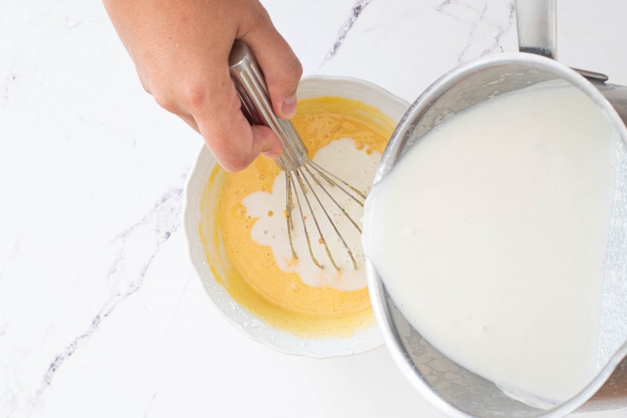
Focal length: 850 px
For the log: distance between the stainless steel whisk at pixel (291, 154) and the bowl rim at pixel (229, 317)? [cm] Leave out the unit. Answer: 11.4
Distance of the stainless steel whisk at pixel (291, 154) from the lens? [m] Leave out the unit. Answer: 0.548
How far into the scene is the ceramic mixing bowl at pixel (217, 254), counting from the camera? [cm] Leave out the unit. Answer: 60.5
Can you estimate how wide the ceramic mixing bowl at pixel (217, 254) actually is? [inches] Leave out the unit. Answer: 7.0
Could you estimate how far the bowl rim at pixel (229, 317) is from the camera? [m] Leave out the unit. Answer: 0.560
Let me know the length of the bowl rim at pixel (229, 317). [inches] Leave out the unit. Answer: 7.0
